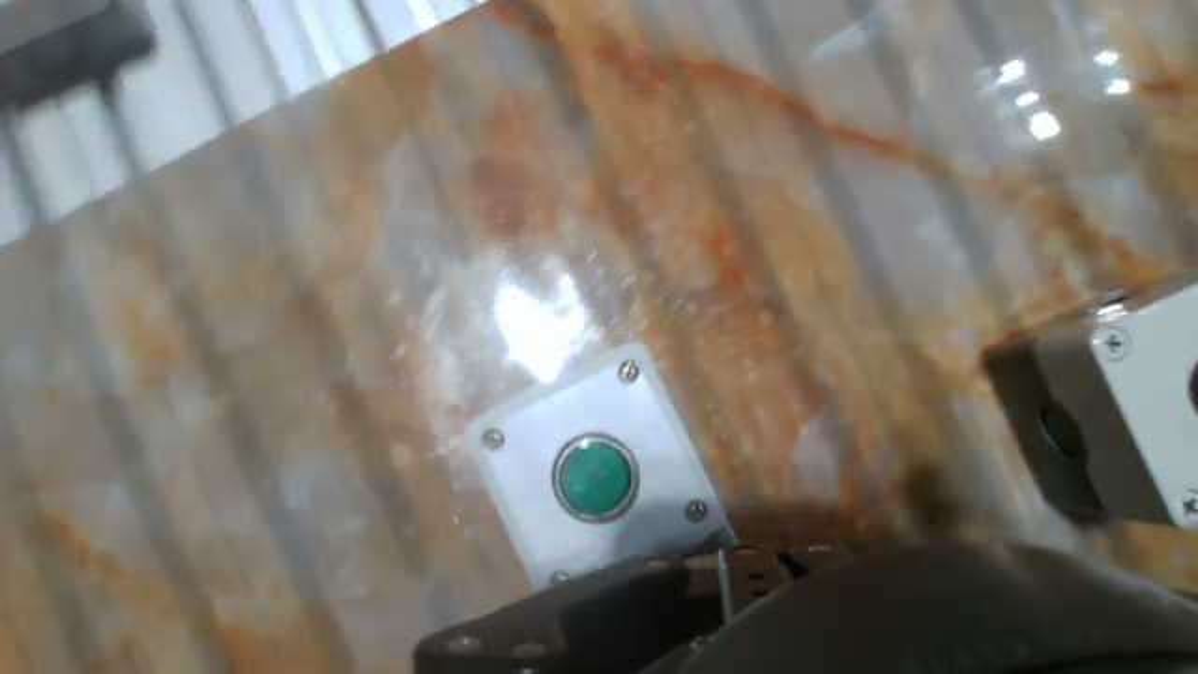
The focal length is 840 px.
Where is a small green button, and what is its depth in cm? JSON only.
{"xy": [592, 476], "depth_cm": 27.8}
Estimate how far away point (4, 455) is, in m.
0.355
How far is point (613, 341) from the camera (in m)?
0.368
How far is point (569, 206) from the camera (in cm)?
37.3
